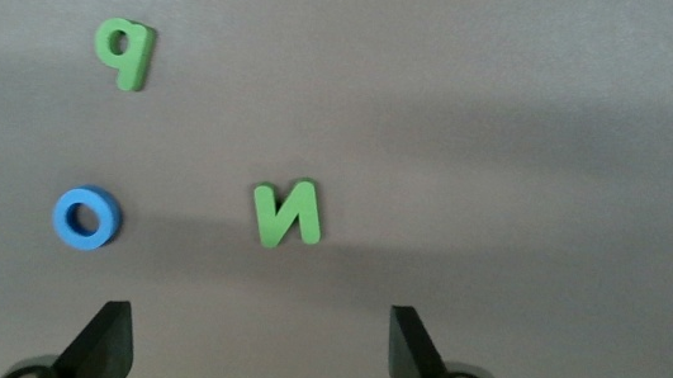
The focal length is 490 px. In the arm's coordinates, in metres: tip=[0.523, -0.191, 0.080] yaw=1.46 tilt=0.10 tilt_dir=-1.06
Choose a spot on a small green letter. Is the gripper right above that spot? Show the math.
Small green letter: at (301, 206)
Spot straight below the gripper: (285, 243)
Error right in the picture: about 0.009 m
Error up in the picture: about 0.022 m
Picture right, in the arm's axes = (cos(yaw), sin(yaw)) = (cos(1.46), sin(1.46)) = (0.111, 0.994)
Picture up, in the arm's axes = (-sin(yaw), cos(yaw)) = (-0.994, 0.111)
Move = error right * picture right + error up * picture up = 0.009 * (0.111, 0.994) + 0.022 * (-0.994, 0.111) = (-0.021, 0.011) m
Target = tip + move = (0.523, -0.191) + (-0.021, 0.011) = (0.502, -0.180) m
Distance to move = sqrt((-0.021)^2 + 0.011^2) = 0.024 m
Lined up (within 0.02 m)? 0.024 >= 0.02, so no
